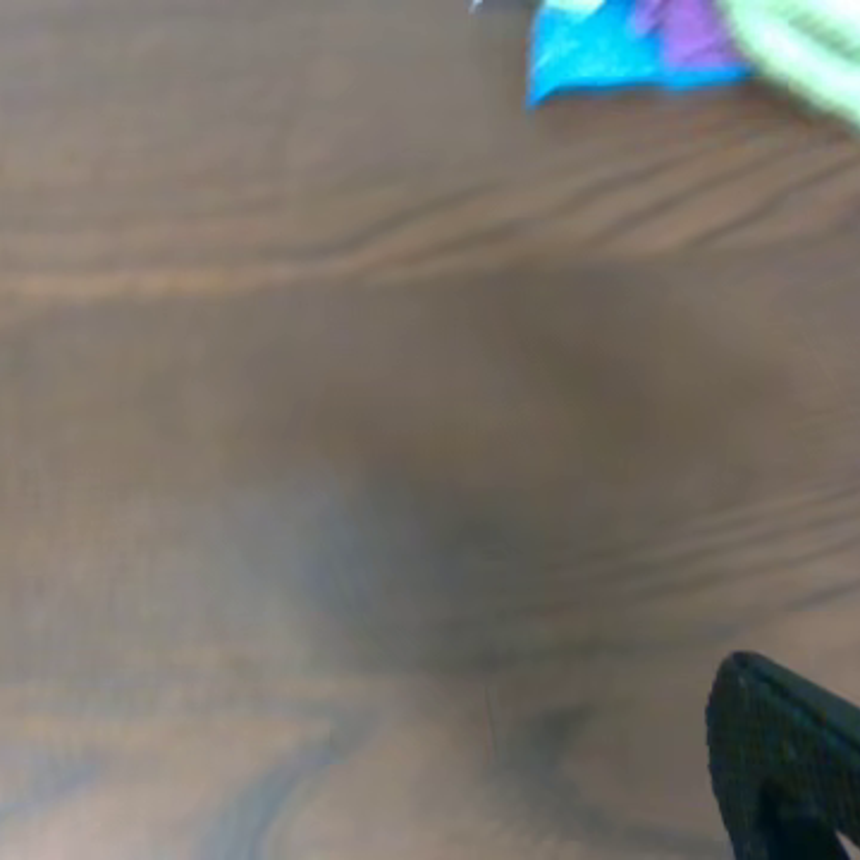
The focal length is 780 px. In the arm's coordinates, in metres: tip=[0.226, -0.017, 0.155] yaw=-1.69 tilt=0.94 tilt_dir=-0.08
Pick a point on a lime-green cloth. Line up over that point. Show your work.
Lime-green cloth: pixel (825, 46)
Going straight down, the gripper lands at: (348, 800)
Gap right in the picture ≈ 0.218 m
Gap up in the picture ≈ 0.305 m
Picture right, in the arm's axes = (cos(yaw), sin(yaw)) = (cos(-1.69), sin(-1.69)) = (-0.119, -0.993)
Picture up, in the arm's axes = (-sin(yaw), cos(yaw)) = (0.993, -0.119)
Move = gap right · picture right + gap up · picture up = 0.218 · (-0.119, -0.993) + 0.305 · (0.993, -0.119) = (0.277, -0.253) m
New position = tip + move = (0.226, -0.017) + (0.277, -0.253) = (0.503, -0.270) m
Length of the move = √(0.277² + (-0.253)²) = 0.375 m
Lined up before moving (within 0.02 m)? 0.375 ≥ 0.02, so no
